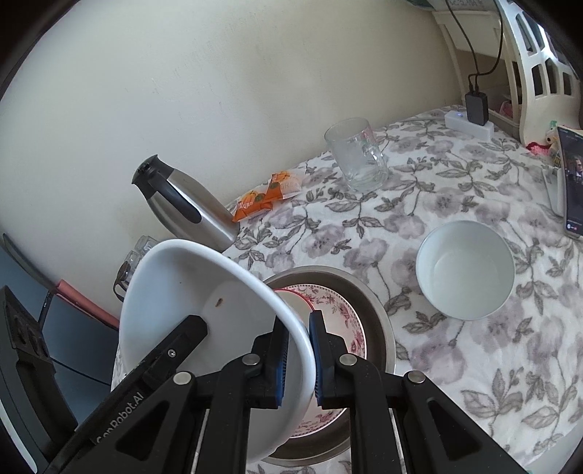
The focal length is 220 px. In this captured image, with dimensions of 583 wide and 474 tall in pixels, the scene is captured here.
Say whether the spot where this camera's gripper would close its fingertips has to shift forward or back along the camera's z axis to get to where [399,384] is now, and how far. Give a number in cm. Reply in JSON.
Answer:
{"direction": "back", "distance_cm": 6.4}

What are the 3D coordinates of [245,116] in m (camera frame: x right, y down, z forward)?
(-0.125, -0.354, 0.473)

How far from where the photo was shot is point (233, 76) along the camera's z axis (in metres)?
0.388

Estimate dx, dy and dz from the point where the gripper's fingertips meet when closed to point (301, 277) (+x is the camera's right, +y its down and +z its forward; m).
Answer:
(0.006, -0.011, 0.147)

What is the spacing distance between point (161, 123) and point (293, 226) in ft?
1.549

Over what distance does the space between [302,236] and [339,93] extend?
384 mm

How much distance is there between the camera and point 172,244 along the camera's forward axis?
98 mm

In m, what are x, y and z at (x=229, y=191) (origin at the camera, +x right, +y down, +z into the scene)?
(-0.199, -0.197, 0.634)

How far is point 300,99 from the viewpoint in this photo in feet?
1.481

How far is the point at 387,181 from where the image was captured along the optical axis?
361 millimetres

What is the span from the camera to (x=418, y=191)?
315 mm

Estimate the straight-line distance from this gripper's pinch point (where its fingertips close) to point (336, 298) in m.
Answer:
0.117

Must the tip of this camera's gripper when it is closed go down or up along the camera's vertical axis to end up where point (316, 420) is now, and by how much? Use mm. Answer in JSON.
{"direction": "down", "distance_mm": 122}

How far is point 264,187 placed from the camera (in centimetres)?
50.9

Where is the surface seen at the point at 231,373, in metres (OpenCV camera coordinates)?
(-0.022, 0.041, 0.069)

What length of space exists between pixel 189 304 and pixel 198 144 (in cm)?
54.4

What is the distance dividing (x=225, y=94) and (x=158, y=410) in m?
0.596

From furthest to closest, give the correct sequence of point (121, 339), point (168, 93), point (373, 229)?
1. point (168, 93)
2. point (373, 229)
3. point (121, 339)

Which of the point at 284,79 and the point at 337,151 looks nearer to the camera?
the point at 337,151

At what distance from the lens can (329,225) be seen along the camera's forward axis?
1.230ft

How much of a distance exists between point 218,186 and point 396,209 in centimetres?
50.9

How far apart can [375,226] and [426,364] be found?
21.3cm

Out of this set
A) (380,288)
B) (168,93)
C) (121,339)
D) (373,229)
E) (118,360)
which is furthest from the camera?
(118,360)

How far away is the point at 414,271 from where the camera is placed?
254mm

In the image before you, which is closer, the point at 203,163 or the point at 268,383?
the point at 268,383

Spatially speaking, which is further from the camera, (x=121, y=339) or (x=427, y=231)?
(x=427, y=231)

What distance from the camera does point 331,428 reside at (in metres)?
0.155
